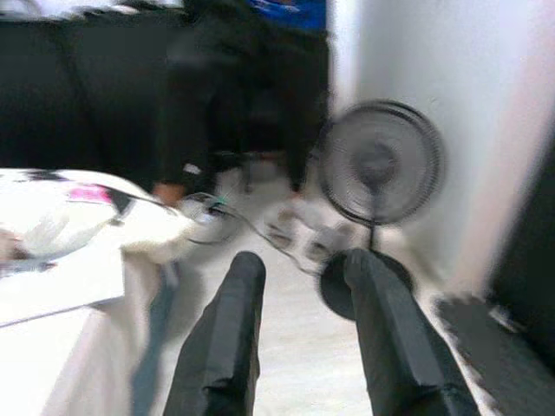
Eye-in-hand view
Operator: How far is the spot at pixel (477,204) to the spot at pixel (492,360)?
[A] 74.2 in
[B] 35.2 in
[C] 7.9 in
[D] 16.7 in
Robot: D
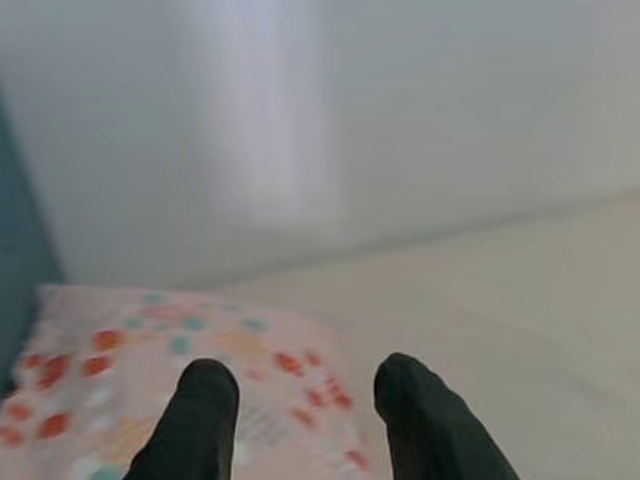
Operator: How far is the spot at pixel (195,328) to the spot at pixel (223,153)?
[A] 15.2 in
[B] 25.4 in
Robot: A
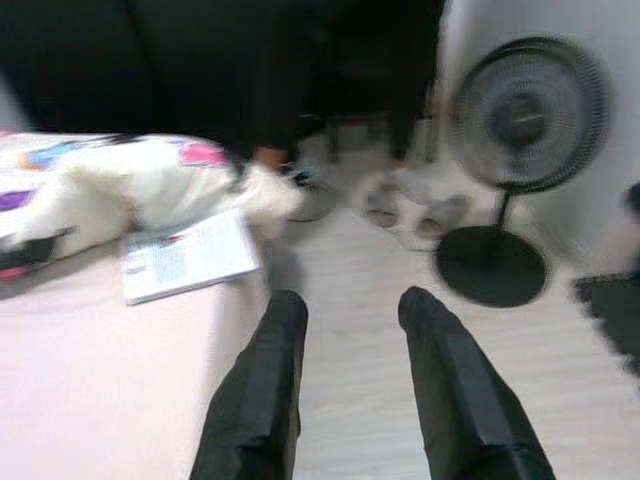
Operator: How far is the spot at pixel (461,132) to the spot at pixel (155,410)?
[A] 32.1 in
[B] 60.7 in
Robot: A
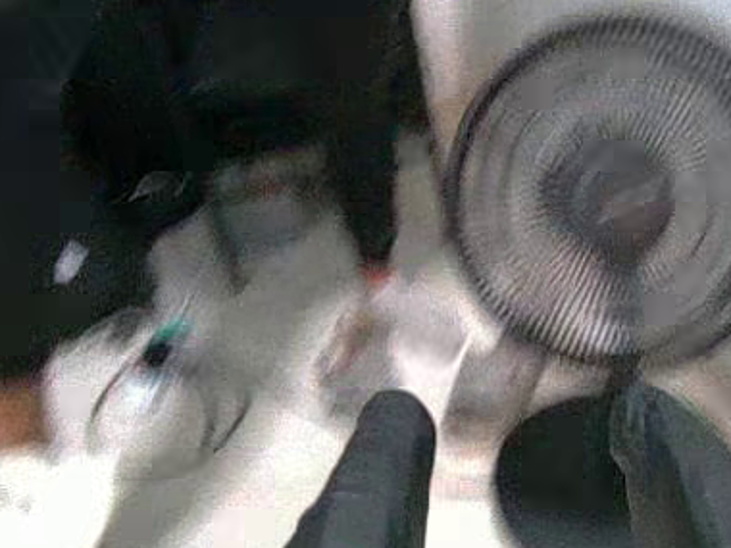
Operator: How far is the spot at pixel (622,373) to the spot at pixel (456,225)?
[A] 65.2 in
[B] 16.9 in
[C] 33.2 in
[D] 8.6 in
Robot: D
